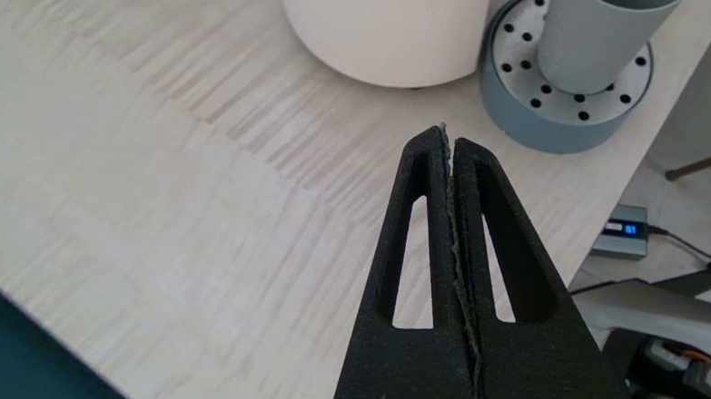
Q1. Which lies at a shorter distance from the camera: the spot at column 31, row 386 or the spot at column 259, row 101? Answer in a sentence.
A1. Measured from the camera, the closer of the spot at column 31, row 386 and the spot at column 259, row 101 is the spot at column 259, row 101.

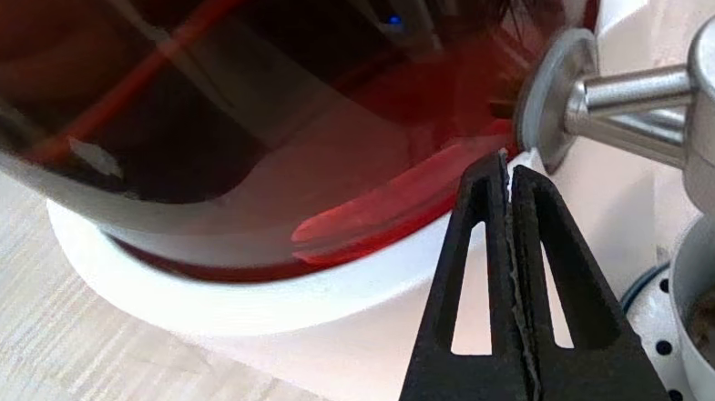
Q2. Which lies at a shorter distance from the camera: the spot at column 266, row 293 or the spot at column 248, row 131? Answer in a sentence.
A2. Measured from the camera, the closer of the spot at column 266, row 293 and the spot at column 248, row 131 is the spot at column 248, row 131.

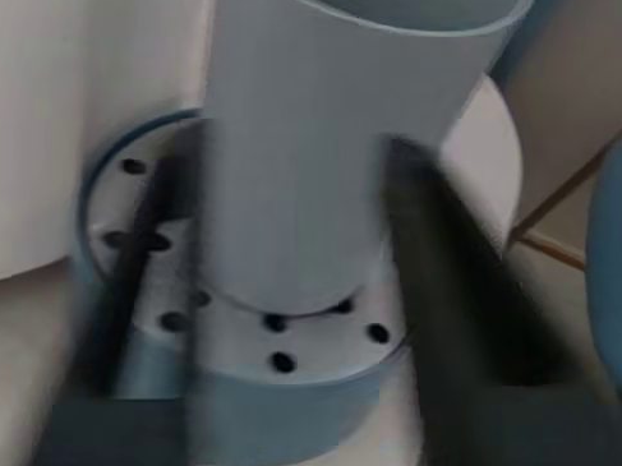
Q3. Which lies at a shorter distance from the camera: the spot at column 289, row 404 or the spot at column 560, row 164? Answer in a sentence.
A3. Measured from the camera, the closer of the spot at column 289, row 404 and the spot at column 560, row 164 is the spot at column 289, row 404.

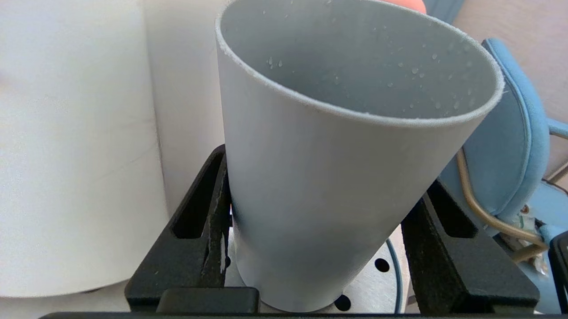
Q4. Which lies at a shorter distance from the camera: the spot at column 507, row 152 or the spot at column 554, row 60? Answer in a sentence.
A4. Measured from the camera, the closer of the spot at column 507, row 152 and the spot at column 554, row 60 is the spot at column 507, row 152.

